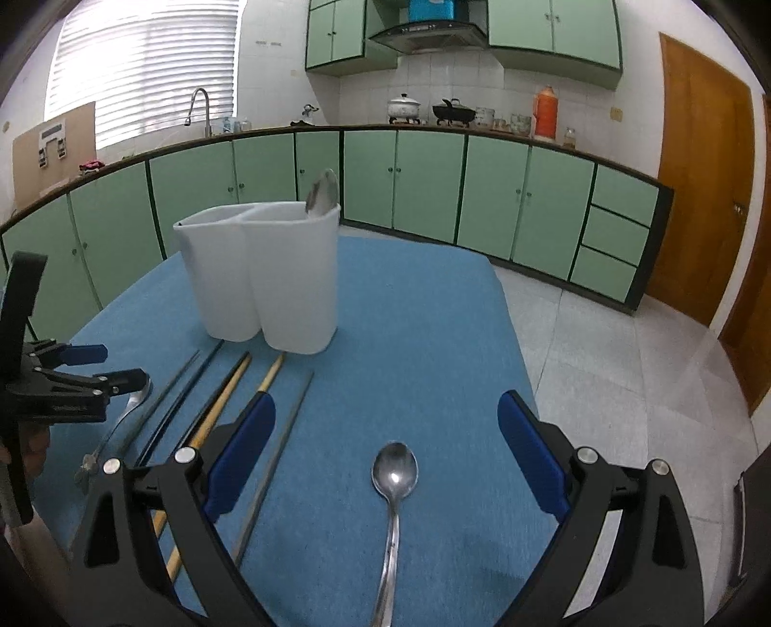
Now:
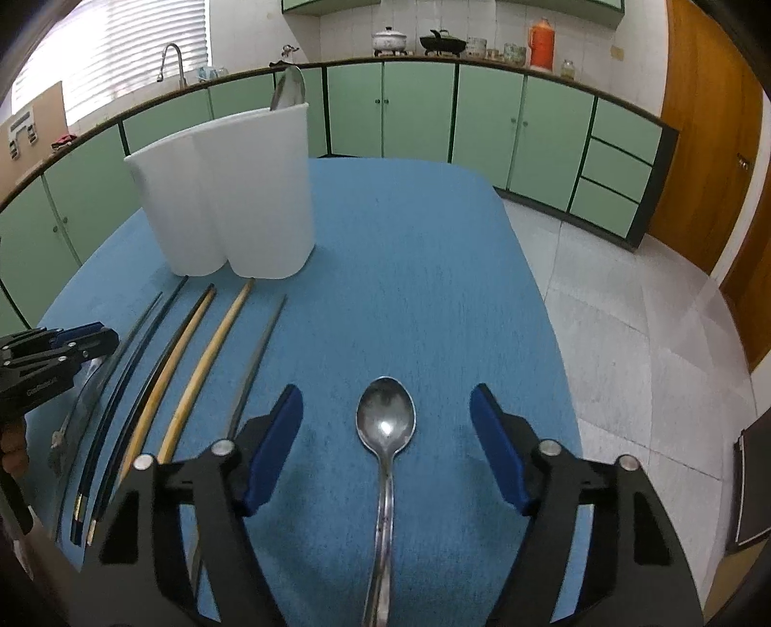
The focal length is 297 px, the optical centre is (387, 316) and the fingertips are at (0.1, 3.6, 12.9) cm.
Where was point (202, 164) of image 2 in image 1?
[248, 250]
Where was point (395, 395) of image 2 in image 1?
[403, 454]
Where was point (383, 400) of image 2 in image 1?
[393, 456]
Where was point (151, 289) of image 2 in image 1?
[186, 344]
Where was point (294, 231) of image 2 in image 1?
[324, 317]
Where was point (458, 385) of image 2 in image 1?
[455, 449]
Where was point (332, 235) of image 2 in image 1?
[352, 317]
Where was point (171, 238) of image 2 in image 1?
[213, 305]
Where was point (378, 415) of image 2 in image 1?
[389, 468]
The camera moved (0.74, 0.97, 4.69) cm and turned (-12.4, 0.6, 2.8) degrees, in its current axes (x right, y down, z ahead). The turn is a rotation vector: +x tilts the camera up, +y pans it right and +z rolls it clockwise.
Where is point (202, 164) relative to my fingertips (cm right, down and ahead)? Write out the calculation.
Same point in image 1: (248, 250)
Lens distortion: too large to triangulate
Depth ≈ 14.8 cm
Right of the camera ≈ -12.1 cm
Down from the camera ≈ -10.0 cm
From the fingertips = (right, down, depth) − fingertips = (-12.1, -10.0, 14.8) − (0.1, 3.6, 12.9) = (-12.2, -13.6, 1.9) cm
Between the fingers? no
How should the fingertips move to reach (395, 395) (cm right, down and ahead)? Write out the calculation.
Same point in image 1: (403, 454)
Lens distortion: too large to triangulate
Depth ≈ 13.8 cm
Right of the camera = (x − centre x) × depth / focal length = (395 − 387) × 13.8 / 297 = 0.4 cm
Down from the camera = (y − centre y) × depth / focal length = (395 − 316) × 13.8 / 297 = 3.7 cm
From the fingertips = (right, down, depth) − fingertips = (0.4, 3.7, 13.8) − (0.1, 3.6, 12.9) = (0.3, 0.1, 0.9) cm
Between the fingers? maybe
